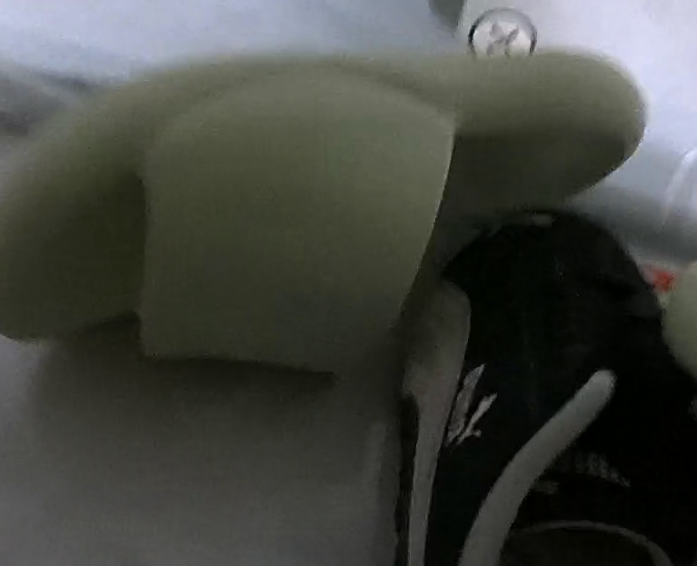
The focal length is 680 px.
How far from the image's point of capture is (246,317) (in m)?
0.188

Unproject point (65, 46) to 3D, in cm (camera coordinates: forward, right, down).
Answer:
(28.7, -13.1, -11.5)

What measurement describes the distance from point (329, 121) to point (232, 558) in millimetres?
133

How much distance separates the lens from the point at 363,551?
0.672ft

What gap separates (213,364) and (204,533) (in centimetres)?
6.5

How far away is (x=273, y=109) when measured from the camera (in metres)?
0.177

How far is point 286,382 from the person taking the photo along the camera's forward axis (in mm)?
245

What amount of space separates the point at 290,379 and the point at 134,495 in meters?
0.070

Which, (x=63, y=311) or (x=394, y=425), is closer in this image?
(x=63, y=311)

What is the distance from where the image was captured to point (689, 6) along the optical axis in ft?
0.756

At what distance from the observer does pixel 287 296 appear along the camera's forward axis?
0.186 m

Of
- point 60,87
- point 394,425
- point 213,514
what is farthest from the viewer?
point 60,87

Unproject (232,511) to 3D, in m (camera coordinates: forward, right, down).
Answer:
(0.209, -0.038, 0.072)

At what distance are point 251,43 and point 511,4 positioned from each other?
4.18 inches

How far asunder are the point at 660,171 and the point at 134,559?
270 millimetres

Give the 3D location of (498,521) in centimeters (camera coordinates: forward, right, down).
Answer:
(13.2, 3.1, 4.9)

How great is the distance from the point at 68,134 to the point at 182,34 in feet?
0.429

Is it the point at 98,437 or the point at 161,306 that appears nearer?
the point at 161,306

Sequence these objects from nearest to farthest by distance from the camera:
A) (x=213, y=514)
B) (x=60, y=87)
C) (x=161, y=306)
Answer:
1. (x=161, y=306)
2. (x=213, y=514)
3. (x=60, y=87)

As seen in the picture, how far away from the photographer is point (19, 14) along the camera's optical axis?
0.276 m

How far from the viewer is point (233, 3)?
263 mm

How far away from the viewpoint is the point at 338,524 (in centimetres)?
21.0
